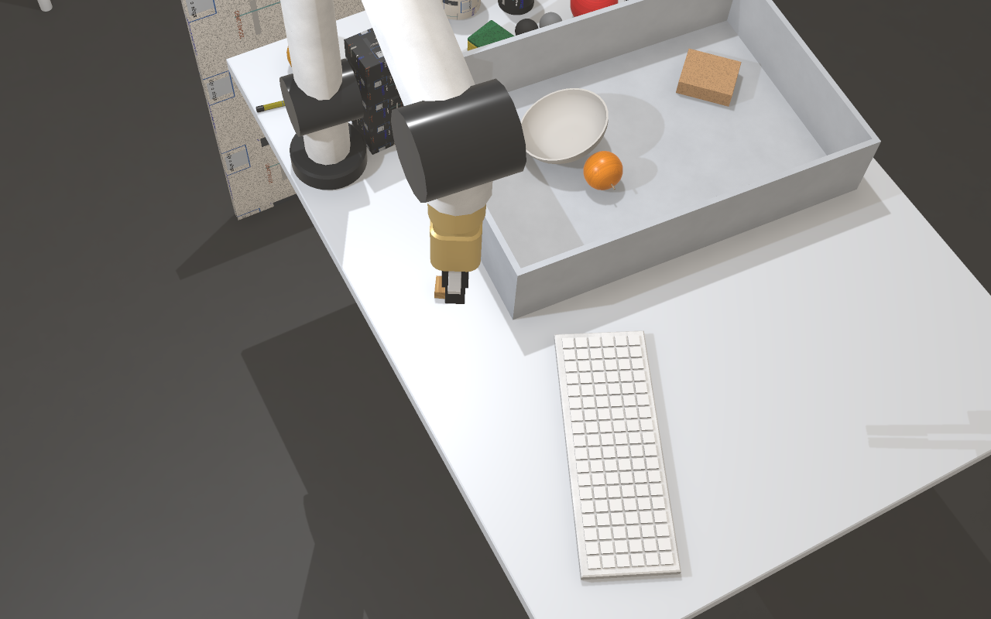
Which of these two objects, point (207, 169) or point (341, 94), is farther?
point (207, 169)

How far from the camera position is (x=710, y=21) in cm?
203.3

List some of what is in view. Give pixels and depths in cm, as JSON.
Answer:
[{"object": "box", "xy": [708, 77], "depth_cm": 194.6}, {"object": "bowl", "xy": [564, 125], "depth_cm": 190.5}]

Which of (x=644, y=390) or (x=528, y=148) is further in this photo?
(x=528, y=148)

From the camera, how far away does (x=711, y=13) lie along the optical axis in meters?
2.016

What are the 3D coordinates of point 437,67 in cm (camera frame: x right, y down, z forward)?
(-5.3, -21.8, 107.4)

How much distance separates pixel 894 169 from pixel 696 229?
1241 mm

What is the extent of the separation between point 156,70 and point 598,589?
186.9 cm

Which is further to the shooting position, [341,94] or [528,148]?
[528,148]

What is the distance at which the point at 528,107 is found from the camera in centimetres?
193.5

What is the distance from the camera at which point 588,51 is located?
1954mm

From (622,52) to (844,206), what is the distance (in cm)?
44.8

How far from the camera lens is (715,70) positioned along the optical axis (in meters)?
1.955

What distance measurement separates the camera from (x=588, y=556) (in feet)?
5.056

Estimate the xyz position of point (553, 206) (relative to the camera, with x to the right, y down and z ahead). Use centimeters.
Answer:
(8.9, -15.9, 183.8)

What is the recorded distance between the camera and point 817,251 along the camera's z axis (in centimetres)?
182.0

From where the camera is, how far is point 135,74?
2844 mm

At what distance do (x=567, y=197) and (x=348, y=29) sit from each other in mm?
492
